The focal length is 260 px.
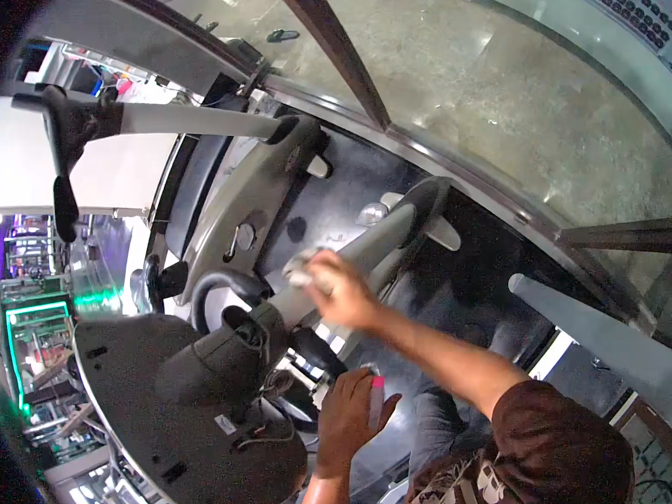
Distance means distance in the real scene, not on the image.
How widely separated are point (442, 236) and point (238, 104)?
147.9 centimetres

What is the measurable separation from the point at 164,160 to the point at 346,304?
1.68 meters

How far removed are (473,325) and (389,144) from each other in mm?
1004

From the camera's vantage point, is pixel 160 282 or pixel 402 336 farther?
pixel 160 282

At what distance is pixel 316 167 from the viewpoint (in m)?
1.42

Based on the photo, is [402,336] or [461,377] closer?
[461,377]

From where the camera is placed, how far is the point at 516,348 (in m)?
1.08

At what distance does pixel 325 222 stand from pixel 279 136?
0.53 metres

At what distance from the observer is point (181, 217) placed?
154.9 cm

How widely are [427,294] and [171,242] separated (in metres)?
1.67

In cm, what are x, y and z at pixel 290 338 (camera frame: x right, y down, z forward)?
(-7.3, 13.2, 38.9)

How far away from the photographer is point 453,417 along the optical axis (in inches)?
23.99

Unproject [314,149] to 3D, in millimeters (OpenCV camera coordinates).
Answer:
(-130, -583, 1427)

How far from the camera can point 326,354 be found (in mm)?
389

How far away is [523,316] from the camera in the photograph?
107.0 centimetres

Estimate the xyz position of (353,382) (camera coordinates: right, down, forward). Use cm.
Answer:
(2.0, 17.7, 32.9)

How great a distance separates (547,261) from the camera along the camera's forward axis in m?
0.96

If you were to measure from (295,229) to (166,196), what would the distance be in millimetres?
1010

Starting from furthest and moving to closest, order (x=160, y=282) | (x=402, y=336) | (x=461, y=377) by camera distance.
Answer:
(x=160, y=282) > (x=402, y=336) > (x=461, y=377)

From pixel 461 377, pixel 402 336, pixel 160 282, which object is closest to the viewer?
pixel 461 377

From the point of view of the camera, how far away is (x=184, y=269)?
1.12 metres

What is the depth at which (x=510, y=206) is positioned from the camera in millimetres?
1009
